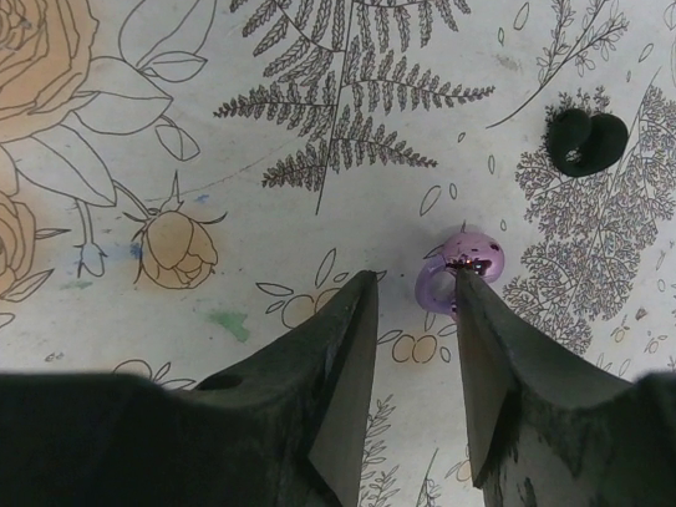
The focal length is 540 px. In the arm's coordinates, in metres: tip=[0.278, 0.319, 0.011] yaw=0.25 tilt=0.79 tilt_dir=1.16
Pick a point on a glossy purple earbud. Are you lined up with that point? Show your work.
Glossy purple earbud: pixel (472, 252)
Where the gripper would land if it went straight down: (398, 270)
Offset right in the picture: about 0.024 m
Offset up in the picture: about 0.002 m
Picture right, in the arm's axes = (cos(yaw), sin(yaw)) = (cos(0.25), sin(0.25)) = (0.969, 0.247)
Picture up, in the arm's axes = (-sin(yaw), cos(yaw)) = (-0.247, 0.969)
Move = offset right * picture right + offset up * picture up = 0.024 * (0.969, 0.247) + 0.002 * (-0.247, 0.969) = (0.023, 0.008) m
Target = tip + move = (0.278, 0.319) + (0.023, 0.008) = (0.301, 0.327) m
Length of the move = sqrt(0.023^2 + 0.008^2) = 0.024 m
Lined up (within 0.02 m)? 0.024 >= 0.02, so no
